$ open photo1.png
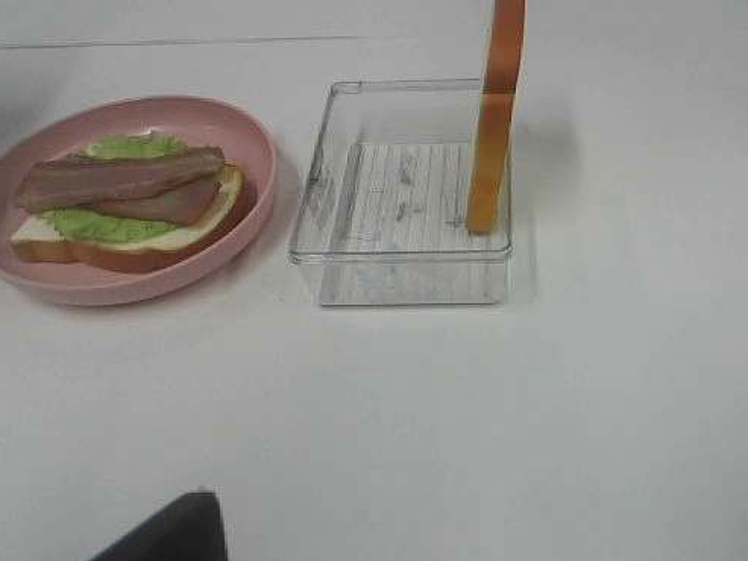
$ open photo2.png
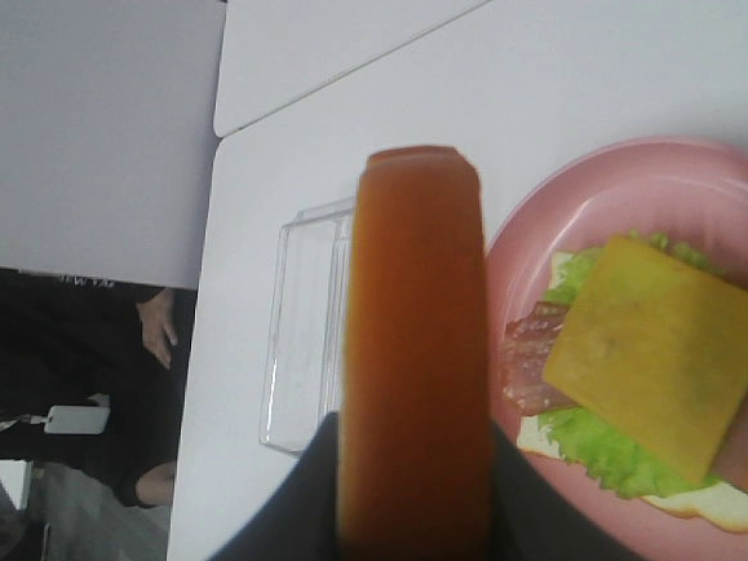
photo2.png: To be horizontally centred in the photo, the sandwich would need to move left.
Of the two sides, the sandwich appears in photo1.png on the left.
